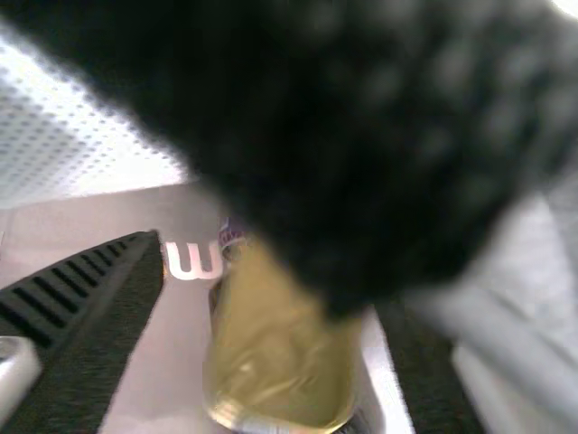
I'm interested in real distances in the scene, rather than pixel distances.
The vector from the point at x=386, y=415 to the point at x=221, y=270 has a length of 6 in.
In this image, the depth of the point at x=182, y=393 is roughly 10 in.
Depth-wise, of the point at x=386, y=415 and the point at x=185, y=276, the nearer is the point at x=386, y=415.
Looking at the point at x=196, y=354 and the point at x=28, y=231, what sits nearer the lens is the point at x=196, y=354.
